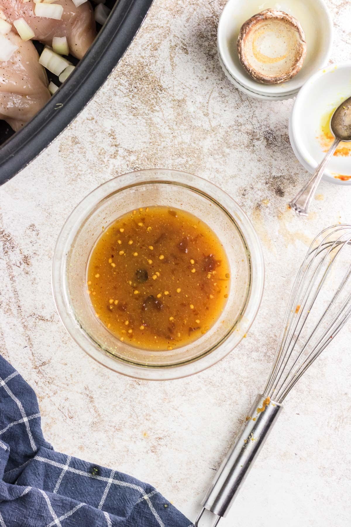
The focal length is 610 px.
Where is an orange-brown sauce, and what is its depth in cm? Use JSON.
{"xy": [158, 278], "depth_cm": 49.6}
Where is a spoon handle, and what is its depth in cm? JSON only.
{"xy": [311, 184], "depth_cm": 47.4}
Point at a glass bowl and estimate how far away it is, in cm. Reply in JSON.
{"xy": [144, 197], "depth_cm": 51.1}
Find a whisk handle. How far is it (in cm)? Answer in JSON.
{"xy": [241, 456], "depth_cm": 50.6}
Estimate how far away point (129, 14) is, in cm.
39.6
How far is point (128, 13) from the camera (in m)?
0.396
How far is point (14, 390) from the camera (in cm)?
50.7
